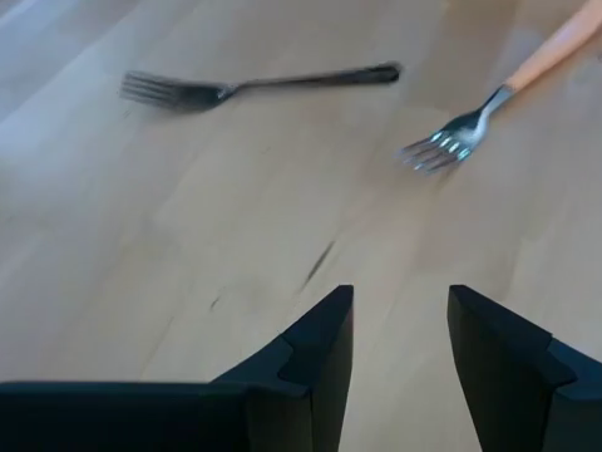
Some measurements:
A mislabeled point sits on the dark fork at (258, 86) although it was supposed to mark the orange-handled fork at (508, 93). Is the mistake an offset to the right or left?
left
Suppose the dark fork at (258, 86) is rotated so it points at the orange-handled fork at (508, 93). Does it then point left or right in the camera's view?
right
